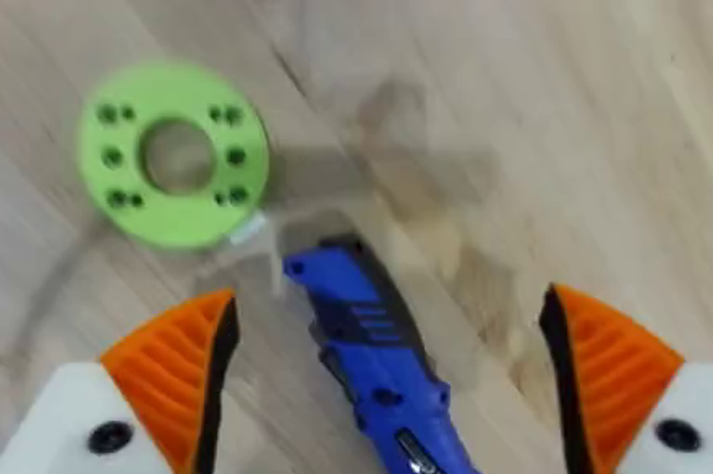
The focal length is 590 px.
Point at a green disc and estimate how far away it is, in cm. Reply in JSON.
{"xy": [154, 94], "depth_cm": 27.9}
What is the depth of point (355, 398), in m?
0.33
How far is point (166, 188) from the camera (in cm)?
30.7
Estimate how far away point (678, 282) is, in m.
0.39
